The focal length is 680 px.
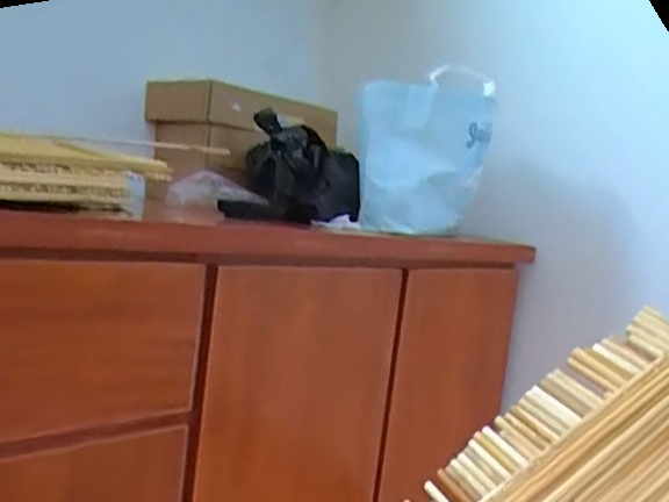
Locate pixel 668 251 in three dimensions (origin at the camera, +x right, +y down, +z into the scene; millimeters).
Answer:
(804, 1, 1646)

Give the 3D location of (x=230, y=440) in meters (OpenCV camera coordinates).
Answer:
(-0.144, 0.263, 0.945)

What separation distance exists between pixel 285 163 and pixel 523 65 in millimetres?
576

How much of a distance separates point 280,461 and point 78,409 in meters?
0.355

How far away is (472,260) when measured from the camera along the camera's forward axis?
1.276 metres

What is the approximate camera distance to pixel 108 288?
2.459 ft

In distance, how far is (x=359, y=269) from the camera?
1.076 metres

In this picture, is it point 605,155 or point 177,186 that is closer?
point 177,186

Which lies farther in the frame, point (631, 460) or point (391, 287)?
point (391, 287)

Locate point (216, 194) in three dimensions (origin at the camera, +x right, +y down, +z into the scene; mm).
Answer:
(-192, -92, 1115)

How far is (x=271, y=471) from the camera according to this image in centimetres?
100.2

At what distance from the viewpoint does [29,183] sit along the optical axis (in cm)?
65.8

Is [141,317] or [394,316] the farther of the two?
[394,316]

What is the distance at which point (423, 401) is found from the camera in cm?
146.8

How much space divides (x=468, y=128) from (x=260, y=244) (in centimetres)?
55.4

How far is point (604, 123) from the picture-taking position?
1557 mm

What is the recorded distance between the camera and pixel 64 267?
702mm

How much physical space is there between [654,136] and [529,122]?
317 mm

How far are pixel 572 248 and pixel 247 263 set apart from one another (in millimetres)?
1018

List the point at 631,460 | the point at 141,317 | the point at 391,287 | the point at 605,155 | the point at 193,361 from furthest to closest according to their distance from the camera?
1. the point at 605,155
2. the point at 391,287
3. the point at 193,361
4. the point at 141,317
5. the point at 631,460

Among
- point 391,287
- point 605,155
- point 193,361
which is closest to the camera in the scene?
point 193,361

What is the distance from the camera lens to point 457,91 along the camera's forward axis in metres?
1.299

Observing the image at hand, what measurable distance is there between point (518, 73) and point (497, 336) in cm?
56.1
